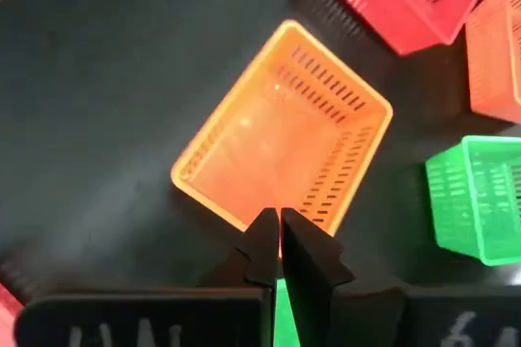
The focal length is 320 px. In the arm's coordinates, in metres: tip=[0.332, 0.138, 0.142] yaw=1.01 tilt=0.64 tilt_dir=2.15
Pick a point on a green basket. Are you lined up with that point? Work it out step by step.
Green basket: pixel (496, 176)
Going straight down, the gripper lands at: (215, 234)
Gap right in the picture ≈ 0.316 m
Gap up in the picture ≈ 0.066 m
Picture right, in the arm's axes = (cos(yaw), sin(yaw)) = (cos(1.01), sin(1.01)) = (0.532, 0.847)
Picture up, in the arm's axes = (-sin(yaw), cos(yaw)) = (-0.847, 0.532)
Move = gap right × picture right + gap up × picture up = 0.316 × (0.532, 0.847) + 0.066 × (-0.847, 0.532) = (0.112, 0.303) m
Target = tip + move = (0.332, 0.138) + (0.112, 0.303) = (0.444, 0.441) m
Length of the move = √(0.112² + 0.303²) = 0.323 m
Lined up (within 0.02 m)? 0.323 ≥ 0.02, so no
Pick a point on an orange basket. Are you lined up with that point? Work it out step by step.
Orange basket: pixel (280, 150)
Going straight down, the gripper lands at: (215, 234)
Gap right in the picture ≈ 0.052 m
Gap up in the picture ≈ 0.069 m
Picture right, in the arm's axes = (cos(yaw), sin(yaw)) = (cos(1.01), sin(1.01)) = (0.532, 0.847)
Picture up, in the arm's axes = (-sin(yaw), cos(yaw)) = (-0.847, 0.532)
Move = gap right × picture right + gap up × picture up = 0.052 × (0.532, 0.847) + 0.069 × (-0.847, 0.532) = (-0.031, 0.081) m
Target = tip + move = (0.332, 0.138) + (-0.031, 0.081) = (0.301, 0.219) m
Length of the move = √((-0.031)² + 0.081²) = 0.087 m
Lined up (within 0.02 m)? 0.087 ≥ 0.02, so no
